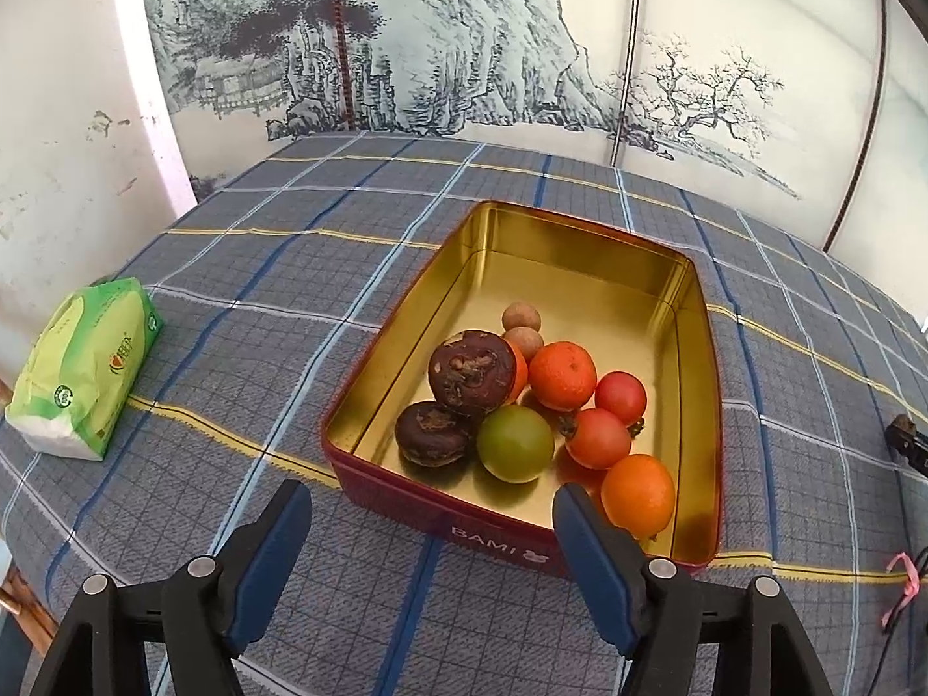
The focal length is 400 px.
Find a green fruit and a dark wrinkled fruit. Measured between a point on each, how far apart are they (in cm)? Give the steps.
Green fruit: at (513, 442), depth: about 17.7 cm
Dark wrinkled fruit: at (434, 436), depth: about 18.7 cm
Offset in the image plane: about 3.6 cm
Depth offset = 18.7 - 17.7 = 1.0 cm
Straight-line distance = sqrt(offset in the image plane^2 + depth offset^2) = sqrt(3.6^2 + 1.0^2) = 3.7 cm
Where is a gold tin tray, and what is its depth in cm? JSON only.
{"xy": [614, 292], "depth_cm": 29.2}
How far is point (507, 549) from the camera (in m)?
0.155
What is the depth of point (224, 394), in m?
0.231
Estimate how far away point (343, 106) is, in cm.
62.0
